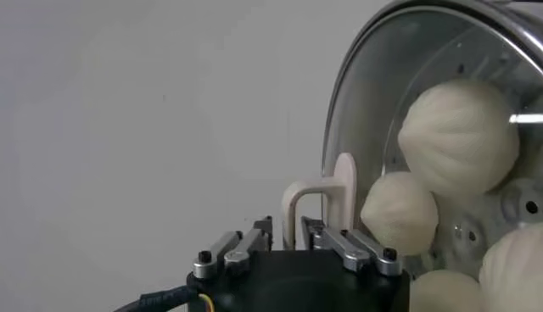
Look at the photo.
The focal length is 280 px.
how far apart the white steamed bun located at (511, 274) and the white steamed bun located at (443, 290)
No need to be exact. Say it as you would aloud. seventy-seven millimetres
